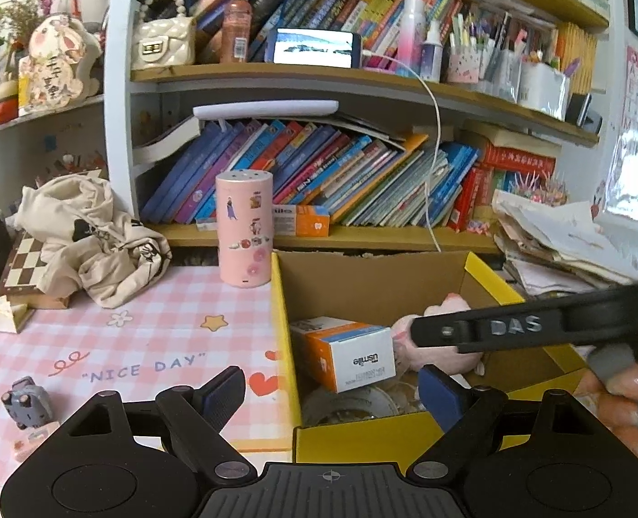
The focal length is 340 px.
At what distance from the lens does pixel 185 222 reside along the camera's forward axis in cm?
62.1

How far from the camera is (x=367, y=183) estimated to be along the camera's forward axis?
24.53 inches

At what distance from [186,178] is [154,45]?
260mm

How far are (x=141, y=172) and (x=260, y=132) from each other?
225 mm

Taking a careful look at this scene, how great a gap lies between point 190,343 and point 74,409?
0.17 m

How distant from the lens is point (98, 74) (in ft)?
1.53

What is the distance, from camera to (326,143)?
0.59 metres

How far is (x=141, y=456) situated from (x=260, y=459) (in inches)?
9.46

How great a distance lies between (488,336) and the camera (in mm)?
134

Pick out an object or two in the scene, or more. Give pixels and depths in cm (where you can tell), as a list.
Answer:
- pink cylinder (243, 229): 47.0 cm
- pink plush toy (441, 362)
- chessboard (23, 261)
- small grey toy (28, 400)

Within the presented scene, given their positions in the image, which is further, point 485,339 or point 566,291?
point 566,291

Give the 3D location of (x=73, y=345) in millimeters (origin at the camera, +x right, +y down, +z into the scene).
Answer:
(-329, 106, 355)

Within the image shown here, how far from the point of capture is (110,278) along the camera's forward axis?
0.45 meters

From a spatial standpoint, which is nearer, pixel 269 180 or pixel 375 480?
pixel 375 480

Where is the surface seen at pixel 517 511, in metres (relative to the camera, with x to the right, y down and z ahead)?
(0.034, 0.043, 0.039)

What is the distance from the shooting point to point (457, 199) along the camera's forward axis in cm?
67.7

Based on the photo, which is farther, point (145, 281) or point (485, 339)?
point (145, 281)

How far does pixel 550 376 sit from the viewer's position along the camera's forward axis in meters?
0.24
